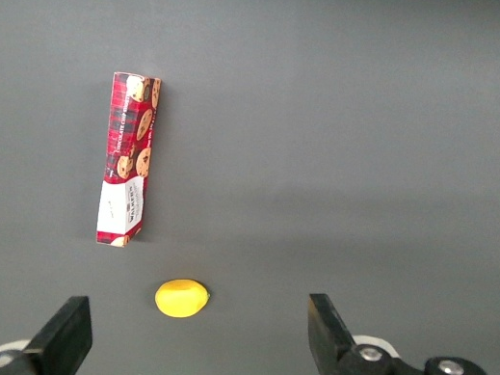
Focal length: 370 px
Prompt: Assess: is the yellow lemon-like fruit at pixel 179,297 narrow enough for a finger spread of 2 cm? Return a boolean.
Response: False

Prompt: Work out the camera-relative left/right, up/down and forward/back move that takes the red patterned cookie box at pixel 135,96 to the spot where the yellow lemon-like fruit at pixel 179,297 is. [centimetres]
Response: 4.4 cm to the right, 28.5 cm down and 10.2 cm forward.

